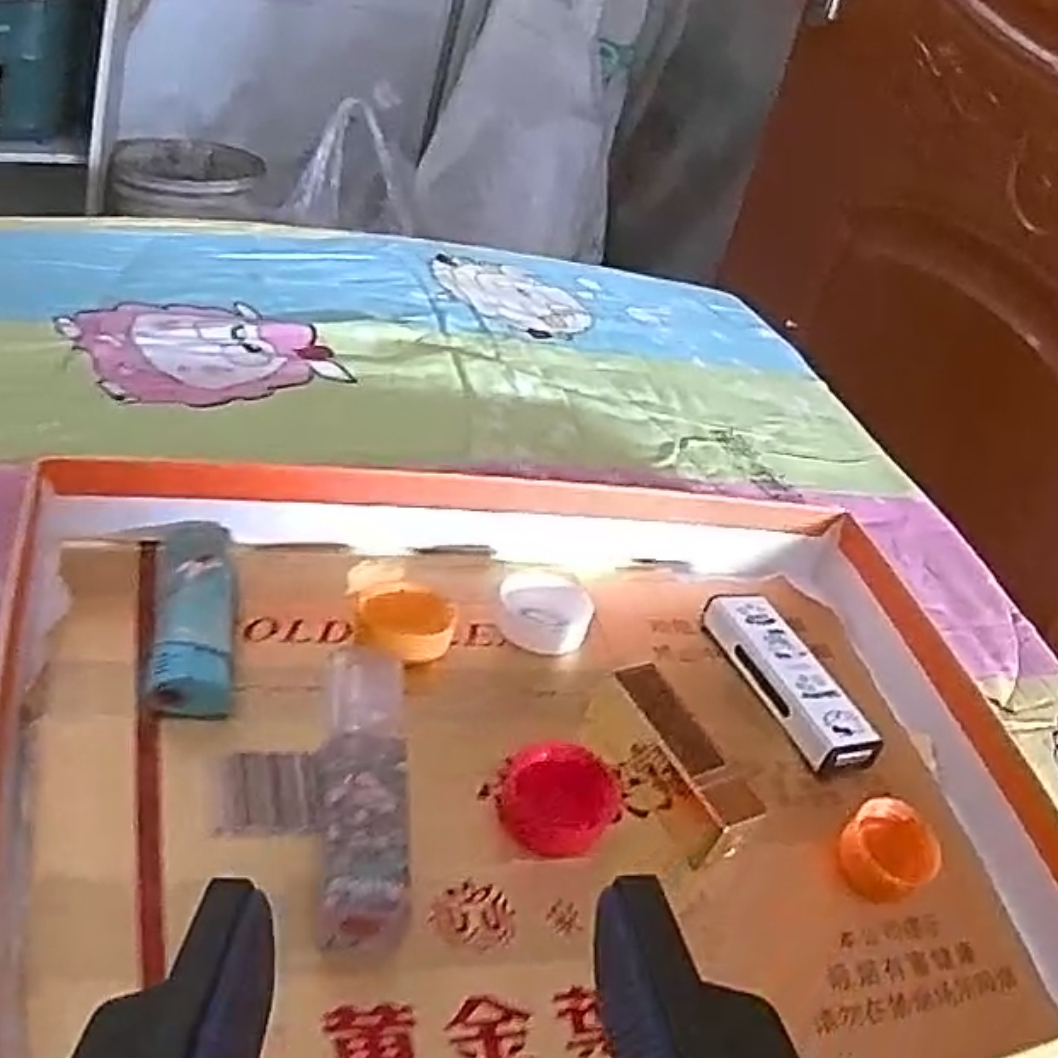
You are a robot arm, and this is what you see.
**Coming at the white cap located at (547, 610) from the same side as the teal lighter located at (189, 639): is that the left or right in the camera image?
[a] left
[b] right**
a

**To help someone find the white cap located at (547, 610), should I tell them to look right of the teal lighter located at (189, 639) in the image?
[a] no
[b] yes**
b

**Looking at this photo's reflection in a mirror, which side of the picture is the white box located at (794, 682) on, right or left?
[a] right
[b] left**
b

